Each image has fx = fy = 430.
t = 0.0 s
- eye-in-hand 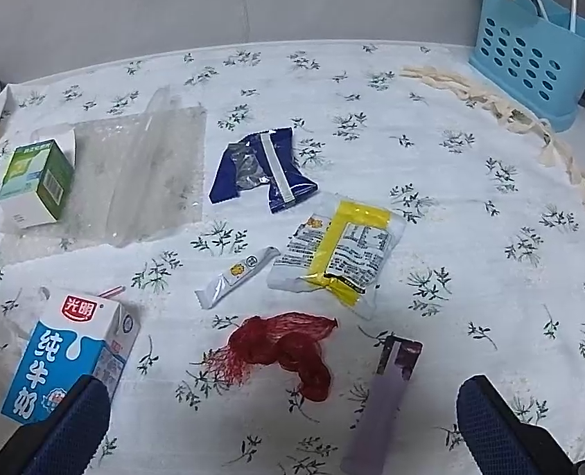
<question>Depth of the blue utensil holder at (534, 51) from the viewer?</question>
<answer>0.398m</answer>
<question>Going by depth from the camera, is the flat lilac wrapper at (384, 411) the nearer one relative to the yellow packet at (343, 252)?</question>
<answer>yes</answer>
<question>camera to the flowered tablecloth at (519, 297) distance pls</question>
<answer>0.315m</answer>
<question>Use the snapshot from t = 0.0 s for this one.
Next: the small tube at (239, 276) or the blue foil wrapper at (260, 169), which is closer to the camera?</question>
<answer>the small tube</answer>
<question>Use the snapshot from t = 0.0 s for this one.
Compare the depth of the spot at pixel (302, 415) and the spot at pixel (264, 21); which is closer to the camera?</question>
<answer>the spot at pixel (302, 415)</answer>
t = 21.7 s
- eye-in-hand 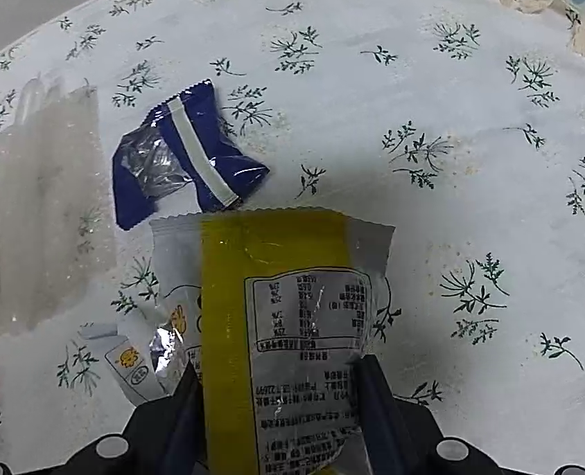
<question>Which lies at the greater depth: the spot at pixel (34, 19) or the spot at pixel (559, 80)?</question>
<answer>the spot at pixel (34, 19)</answer>
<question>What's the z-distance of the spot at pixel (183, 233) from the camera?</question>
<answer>0.130m</answer>
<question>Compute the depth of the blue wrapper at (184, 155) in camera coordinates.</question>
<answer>0.236m</answer>
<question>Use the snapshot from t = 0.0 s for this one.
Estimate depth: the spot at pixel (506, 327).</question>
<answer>0.300m</answer>
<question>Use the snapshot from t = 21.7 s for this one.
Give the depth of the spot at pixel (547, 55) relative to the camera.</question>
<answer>0.252m</answer>
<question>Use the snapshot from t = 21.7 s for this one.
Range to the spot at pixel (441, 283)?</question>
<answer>0.208m</answer>
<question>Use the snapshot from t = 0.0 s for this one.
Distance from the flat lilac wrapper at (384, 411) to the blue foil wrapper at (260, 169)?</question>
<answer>0.232m</answer>
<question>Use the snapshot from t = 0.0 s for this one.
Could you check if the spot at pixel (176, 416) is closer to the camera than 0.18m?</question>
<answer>no</answer>
